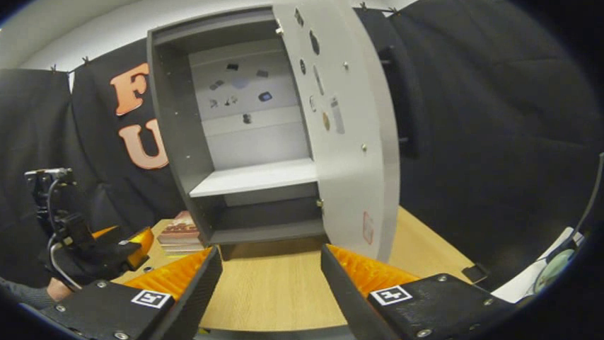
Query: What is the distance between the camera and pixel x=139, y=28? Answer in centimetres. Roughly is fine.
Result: 69 centimetres from the camera.
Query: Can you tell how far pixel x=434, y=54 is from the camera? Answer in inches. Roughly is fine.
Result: Somewhere near 36 inches.
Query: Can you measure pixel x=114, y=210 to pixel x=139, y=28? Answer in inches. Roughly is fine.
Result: They're about 41 inches apart.
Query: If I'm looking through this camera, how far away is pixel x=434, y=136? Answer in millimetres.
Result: The camera is 1097 millimetres from pixel x=434, y=136.
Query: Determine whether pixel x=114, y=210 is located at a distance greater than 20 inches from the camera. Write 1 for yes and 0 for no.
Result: 1
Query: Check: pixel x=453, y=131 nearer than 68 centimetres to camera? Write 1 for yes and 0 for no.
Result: 0
